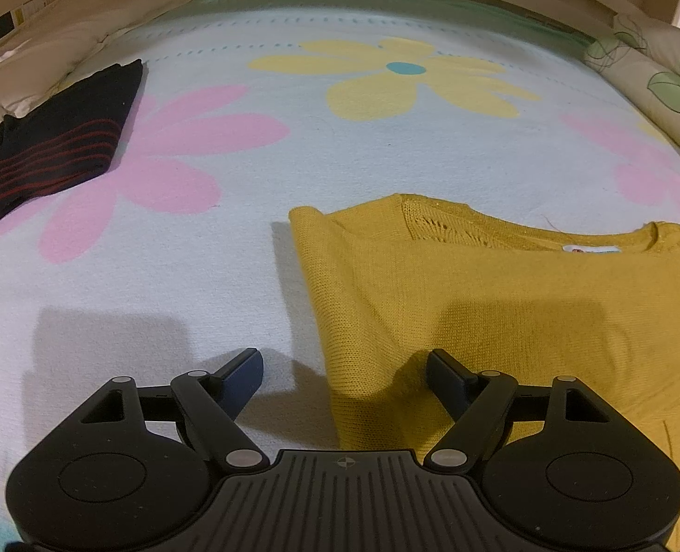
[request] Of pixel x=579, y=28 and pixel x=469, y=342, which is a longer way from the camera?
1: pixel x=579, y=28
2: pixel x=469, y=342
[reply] 1
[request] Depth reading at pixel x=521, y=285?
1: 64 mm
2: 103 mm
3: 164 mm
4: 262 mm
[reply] 3
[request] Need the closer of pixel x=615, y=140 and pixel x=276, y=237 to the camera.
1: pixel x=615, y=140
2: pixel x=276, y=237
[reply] 2
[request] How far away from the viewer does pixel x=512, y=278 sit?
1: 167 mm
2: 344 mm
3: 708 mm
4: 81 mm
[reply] 1
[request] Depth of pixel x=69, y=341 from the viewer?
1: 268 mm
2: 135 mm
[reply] 2
